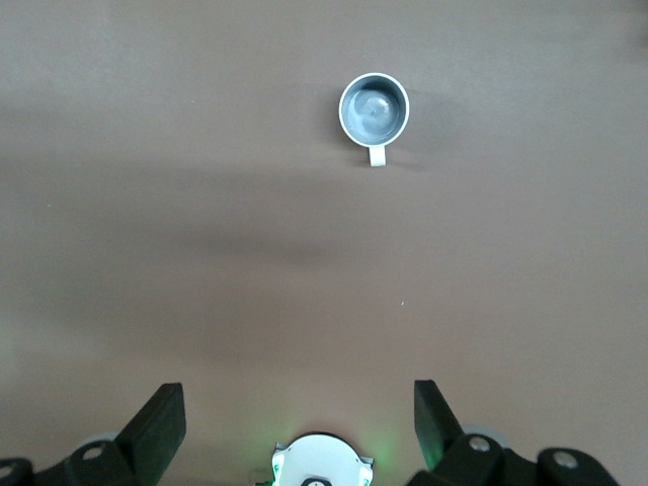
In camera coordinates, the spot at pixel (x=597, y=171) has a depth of 54.3cm.
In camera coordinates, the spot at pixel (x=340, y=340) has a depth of 66.6cm.
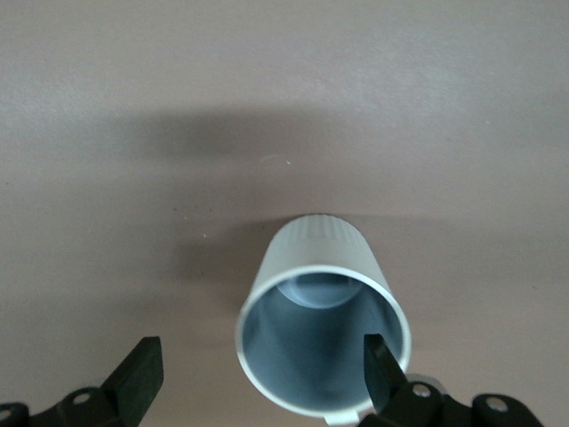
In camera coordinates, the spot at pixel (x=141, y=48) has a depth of 22.5cm.
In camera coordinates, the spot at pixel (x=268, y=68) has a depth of 22.2cm.
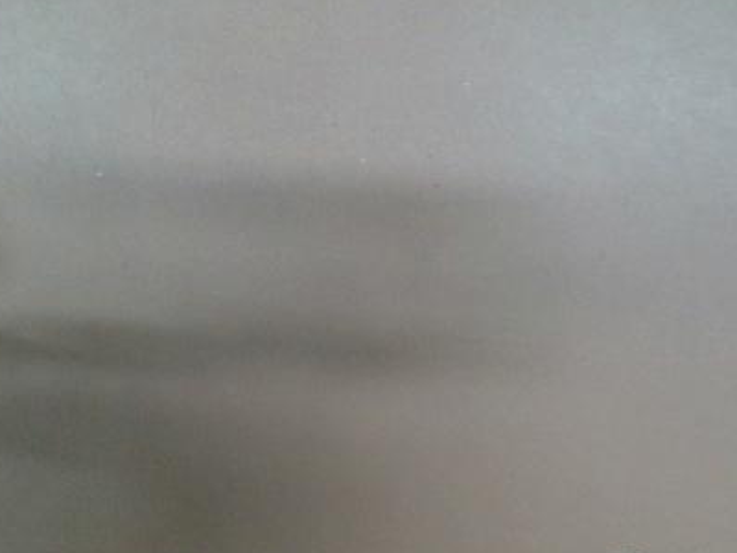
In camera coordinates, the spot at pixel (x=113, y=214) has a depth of 52.6cm.
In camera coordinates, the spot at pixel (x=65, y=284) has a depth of 54.4cm.
